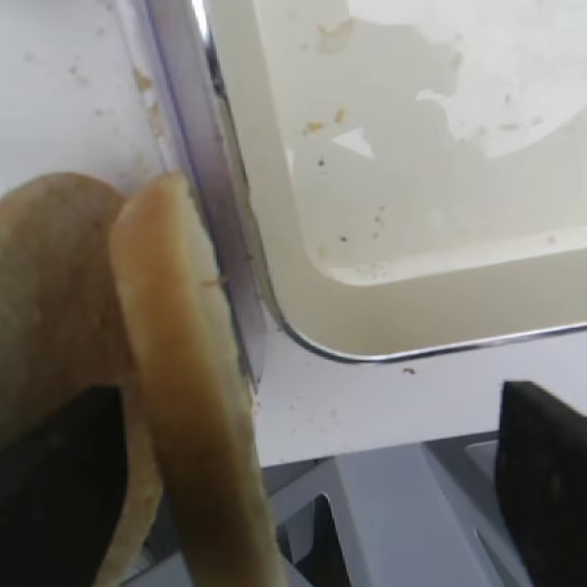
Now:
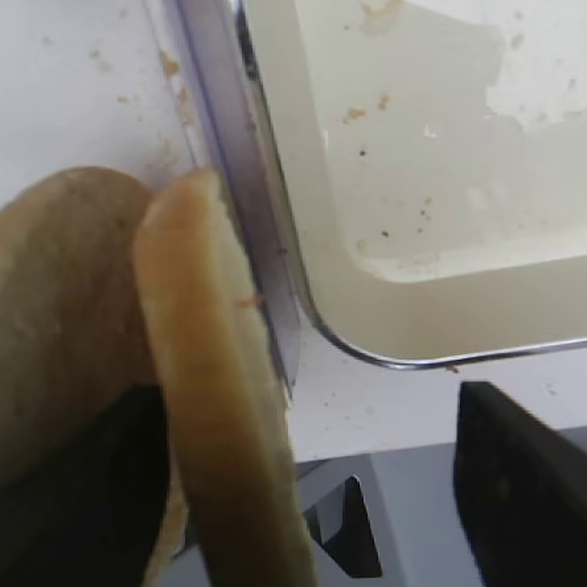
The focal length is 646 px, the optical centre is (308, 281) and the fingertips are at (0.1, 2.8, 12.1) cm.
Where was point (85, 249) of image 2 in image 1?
[64, 246]
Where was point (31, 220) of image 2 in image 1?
[15, 216]
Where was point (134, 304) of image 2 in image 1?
[109, 295]
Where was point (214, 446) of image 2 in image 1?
[181, 407]
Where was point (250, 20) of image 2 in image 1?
[216, 37]
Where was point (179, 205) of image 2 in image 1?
[150, 201]
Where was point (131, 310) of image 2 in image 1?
[106, 304]
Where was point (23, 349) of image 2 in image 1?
[7, 334]
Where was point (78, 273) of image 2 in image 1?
[57, 268]
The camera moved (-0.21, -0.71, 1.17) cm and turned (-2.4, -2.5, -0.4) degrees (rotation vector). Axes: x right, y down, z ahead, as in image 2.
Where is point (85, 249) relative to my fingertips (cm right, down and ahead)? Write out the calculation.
Match in image 1: (64, 246)
Lens distortion: small
With the camera's turn undone = (64, 246) rotated by (2.4, 2.5, 0.4) degrees = (95, 218)
Shift in y = 218 - 249 = -31 px
Pixels from centre = 218 - 281 = -63 px
Depth = (focal length * move down - pixels from centre * move ahead) / shift = (646 * (-0.71) - (-63) * 1.17) / (-31) = (-458.66 - (-73.71)) / (-31) = -384.95 / (-31) = 12.4 cm
Right of the camera = (x - centre x) * depth / focal length = (85 - 308) * 12.4 / 646 = -4.3 cm
Down from the camera = (y - centre y) * depth / focal length = (249 - 281) * 12.4 / 646 = -0.6 cm
Offset = (right, down, depth) - fingertips = (-4.3, -0.6, 12.4) - (0.1, 2.8, 12.1) = (-4.4, -3.4, 0.3) cm
Between the fingers? no
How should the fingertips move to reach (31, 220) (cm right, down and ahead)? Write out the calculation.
Match in image 1: (15, 216)
Lens distortion: small
With the camera's turn undone = (15, 216) rotated by (2.4, 2.5, 0.4) degrees = (48, 188)
Shift in y = 188 - 220 = -32 px
Pixels from centre = 188 - 281 = -93 px
Depth = (focal length * move down - pixels from centre * move ahead) / shift = (646 * (-0.71) - (-93) * 1.17) / (-32) = (-458.66 - (-108.81)) / (-32) = -349.85 / (-32) = 10.9 cm
Right of the camera = (x - centre x) * depth / focal length = (31 - 308) * 10.9 / 646 = -4.7 cm
Down from the camera = (y - centre y) * depth / focal length = (220 - 281) * 10.9 / 646 = -1.0 cm
Offset = (right, down, depth) - fingertips = (-4.7, -1.0, 10.9) - (0.1, 2.8, 12.1) = (-4.8, -3.8, -1.2) cm
Between the fingers? no
